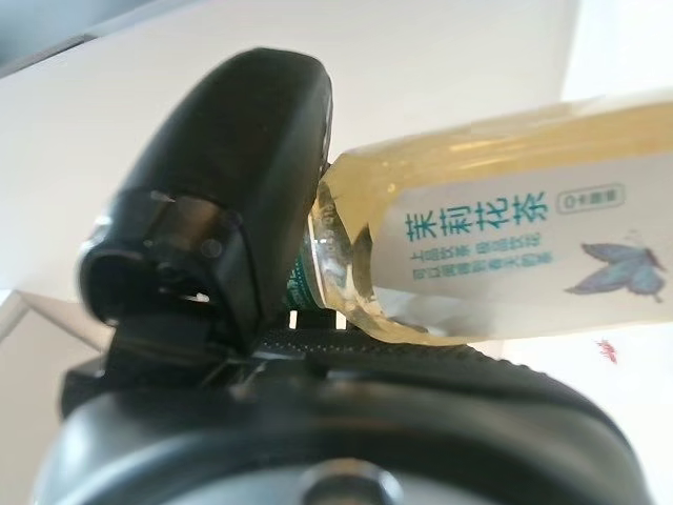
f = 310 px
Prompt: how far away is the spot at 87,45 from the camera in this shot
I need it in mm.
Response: 248

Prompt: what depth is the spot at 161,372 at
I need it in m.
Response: 0.055

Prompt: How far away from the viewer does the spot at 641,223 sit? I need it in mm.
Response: 71

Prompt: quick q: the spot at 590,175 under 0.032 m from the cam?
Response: Nope.

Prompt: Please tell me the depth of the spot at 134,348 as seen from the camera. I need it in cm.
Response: 5.5

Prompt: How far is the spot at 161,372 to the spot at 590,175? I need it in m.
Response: 0.098

